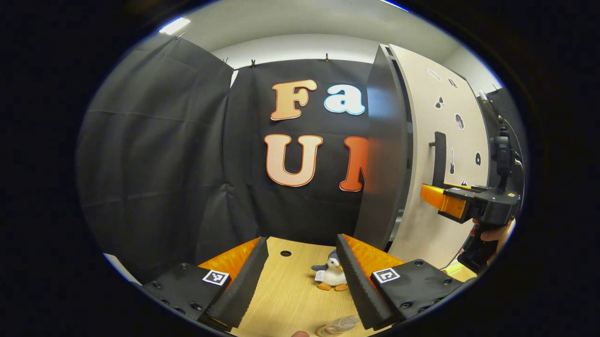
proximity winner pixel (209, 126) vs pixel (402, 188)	pixel (402, 188)
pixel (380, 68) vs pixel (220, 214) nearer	pixel (380, 68)
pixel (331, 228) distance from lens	0.750m
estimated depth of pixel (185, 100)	0.542m
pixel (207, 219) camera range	0.689m
